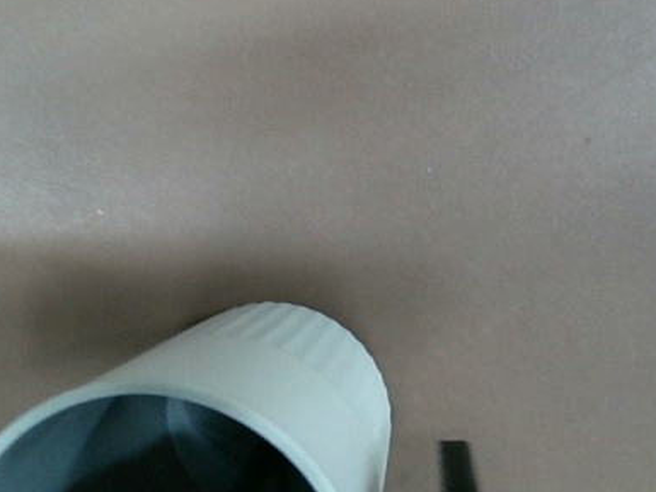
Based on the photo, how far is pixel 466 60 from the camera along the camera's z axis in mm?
196

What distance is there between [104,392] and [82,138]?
0.361 ft

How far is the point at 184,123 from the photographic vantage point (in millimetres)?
211

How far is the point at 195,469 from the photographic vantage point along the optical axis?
0.21 meters

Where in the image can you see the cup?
[283, 389]

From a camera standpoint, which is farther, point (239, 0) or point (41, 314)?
point (41, 314)

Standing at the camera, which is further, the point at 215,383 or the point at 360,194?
the point at 360,194

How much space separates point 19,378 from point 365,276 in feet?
0.40

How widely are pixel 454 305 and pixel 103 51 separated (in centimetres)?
13.5

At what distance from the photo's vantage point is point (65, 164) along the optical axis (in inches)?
8.66

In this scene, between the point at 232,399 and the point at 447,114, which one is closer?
the point at 232,399

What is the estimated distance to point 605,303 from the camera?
0.645 feet

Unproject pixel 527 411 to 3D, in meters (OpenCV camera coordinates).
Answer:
(0.064, 0.053, 0.204)

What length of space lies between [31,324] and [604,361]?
185 millimetres

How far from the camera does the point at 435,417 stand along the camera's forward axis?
0.21 meters

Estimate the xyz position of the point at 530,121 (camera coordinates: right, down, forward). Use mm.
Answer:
(62, -38, 195)

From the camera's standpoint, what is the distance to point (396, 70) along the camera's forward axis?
199 mm

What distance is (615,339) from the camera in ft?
0.65
